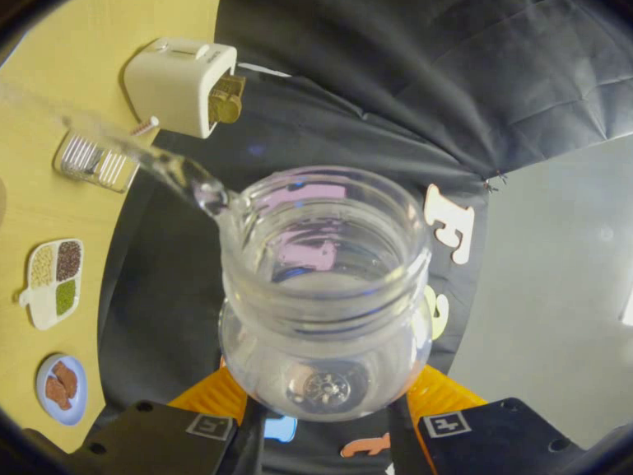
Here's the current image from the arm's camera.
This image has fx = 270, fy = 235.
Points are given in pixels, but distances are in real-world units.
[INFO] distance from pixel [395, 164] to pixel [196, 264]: 843 mm
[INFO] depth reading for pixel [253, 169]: 806 mm
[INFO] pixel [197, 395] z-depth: 87 mm
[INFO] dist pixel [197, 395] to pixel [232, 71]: 526 mm
